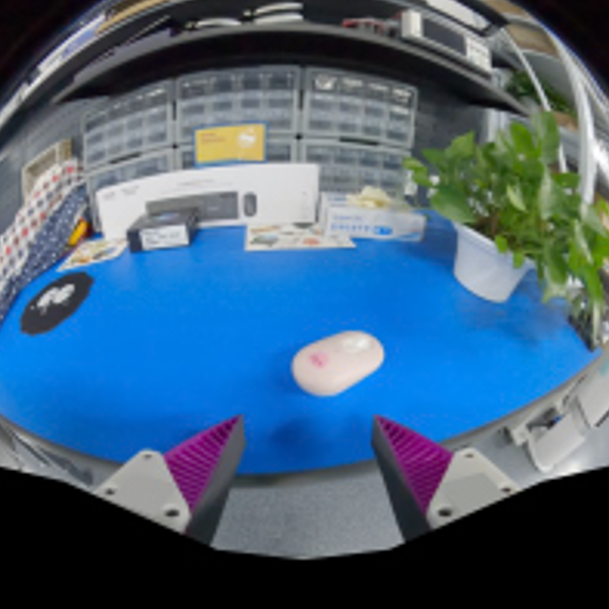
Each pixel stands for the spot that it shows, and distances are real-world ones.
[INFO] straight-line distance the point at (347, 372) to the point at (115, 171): 709 millimetres.
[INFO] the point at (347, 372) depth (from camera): 246 millimetres.
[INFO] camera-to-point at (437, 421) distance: 223 millimetres.
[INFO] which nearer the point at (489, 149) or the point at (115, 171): The point at (489, 149).
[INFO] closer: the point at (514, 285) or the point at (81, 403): The point at (81, 403).
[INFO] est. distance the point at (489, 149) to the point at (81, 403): 770 millimetres.
